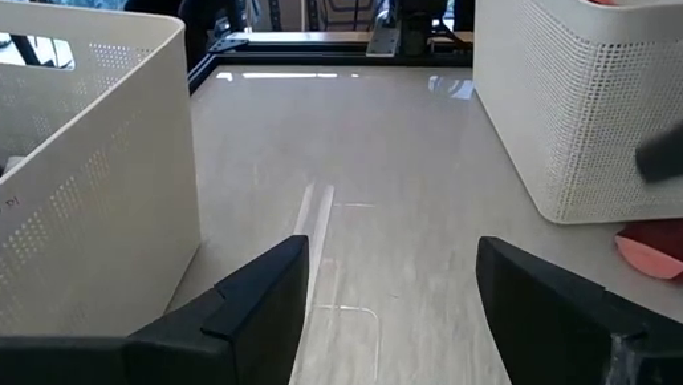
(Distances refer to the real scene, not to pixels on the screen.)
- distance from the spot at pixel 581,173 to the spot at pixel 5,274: 413 millimetres
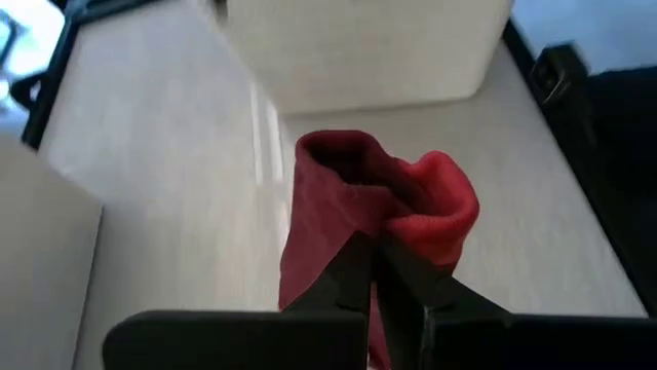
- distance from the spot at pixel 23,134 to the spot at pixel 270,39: 506 millimetres
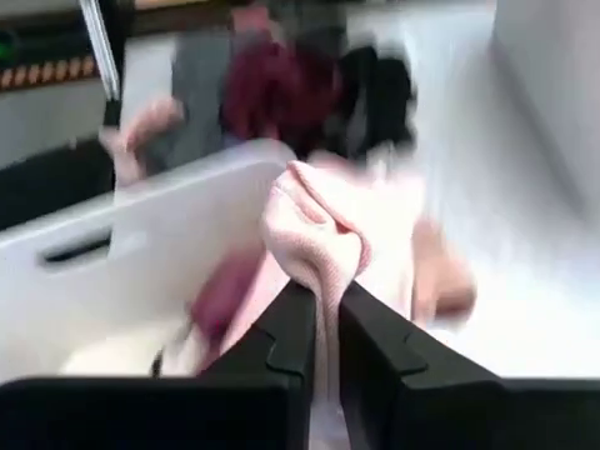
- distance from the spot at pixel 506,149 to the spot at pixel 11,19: 794 millimetres
